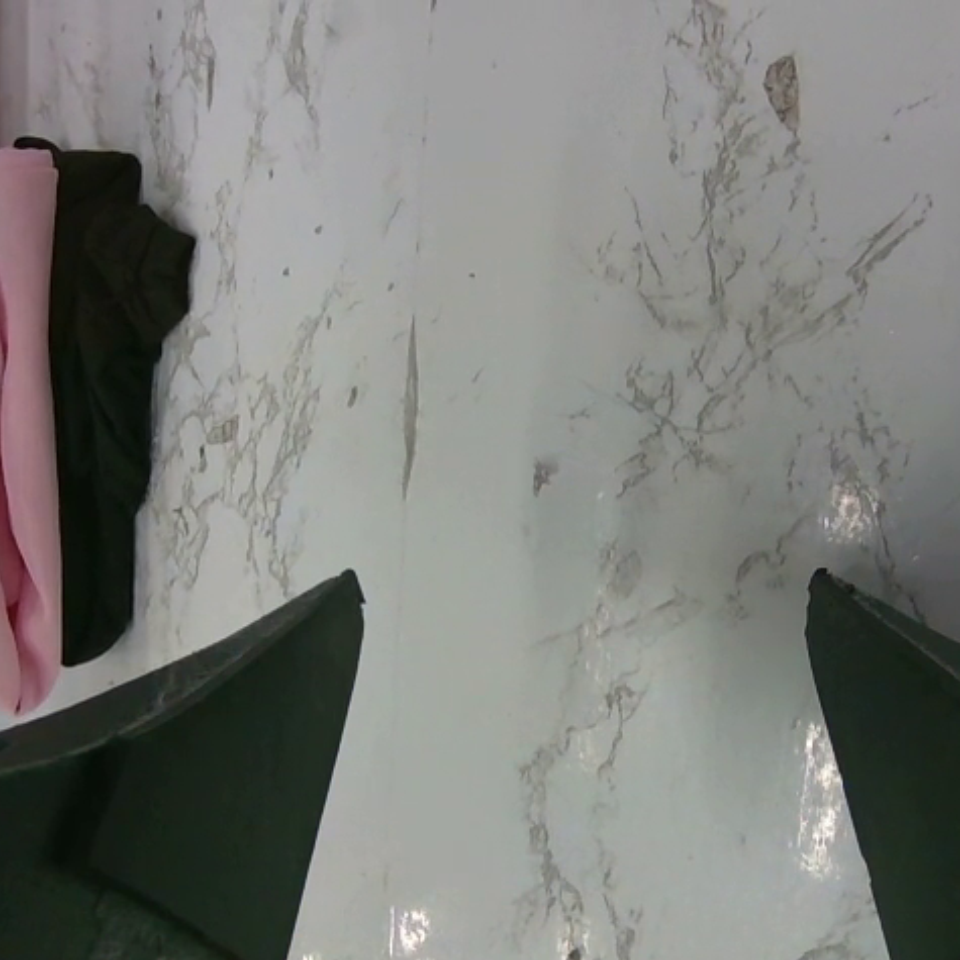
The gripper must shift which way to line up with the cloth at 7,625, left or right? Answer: left
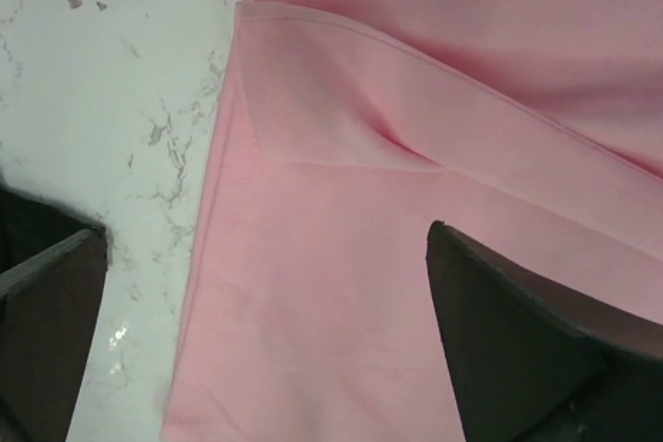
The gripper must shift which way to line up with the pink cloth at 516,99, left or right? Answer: right
